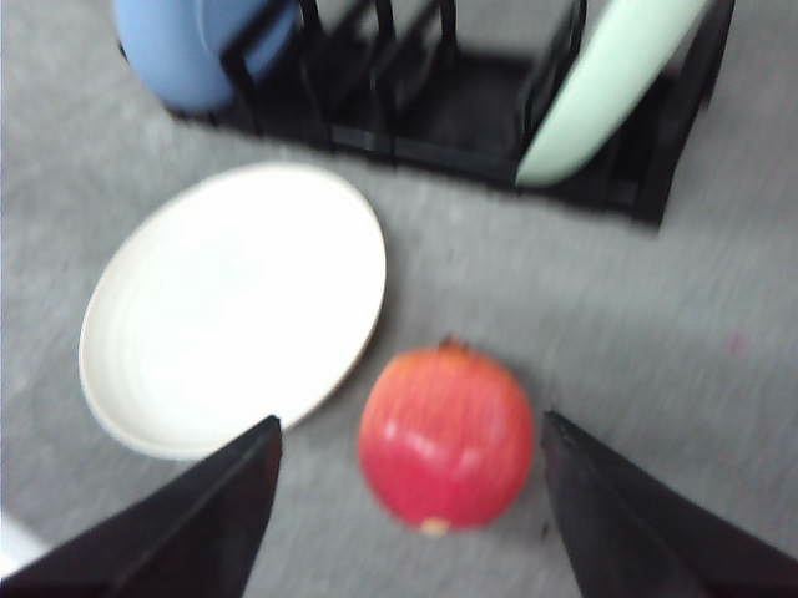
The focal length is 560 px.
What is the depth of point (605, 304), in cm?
30.5
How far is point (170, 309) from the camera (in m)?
0.38
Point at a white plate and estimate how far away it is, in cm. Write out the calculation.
Location: (236, 305)
Opposite edges: (79, 361), (386, 256)
Size in the image = sqrt((386 - 79)^2 + (361 - 256)^2) = 324 px
True size ≈ 20.3 cm
Depth = focal length * true size / size in the image = 560 * 20.3 / 324 = 35.1 cm
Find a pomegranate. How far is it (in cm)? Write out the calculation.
Location: (448, 436)
Opposite edges: (405, 521), (487, 357)
Size in the image = sqrt((487 - 405)^2 + (521 - 357)^2) = 183 px
True size ≈ 7.7 cm
Depth = focal length * true size / size in the image = 560 * 7.7 / 183 = 23.6 cm
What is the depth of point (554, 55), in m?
0.33
